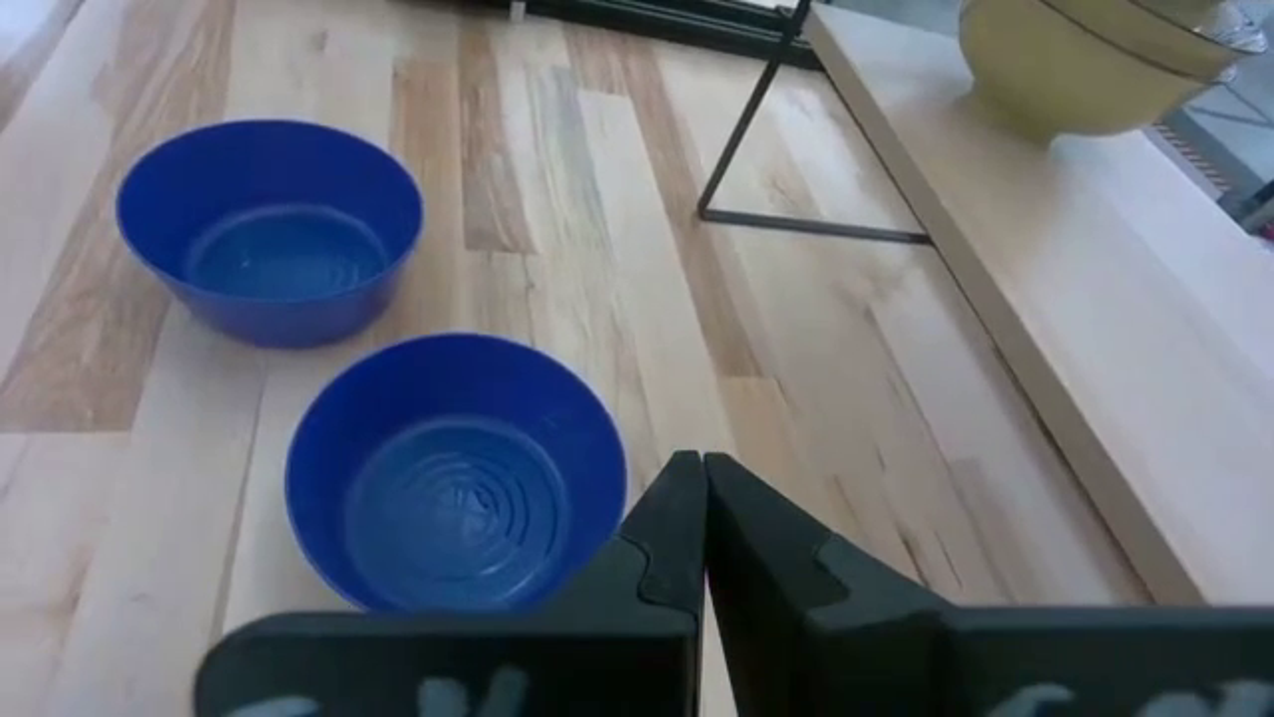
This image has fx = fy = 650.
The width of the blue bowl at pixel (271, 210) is 0.12 m.
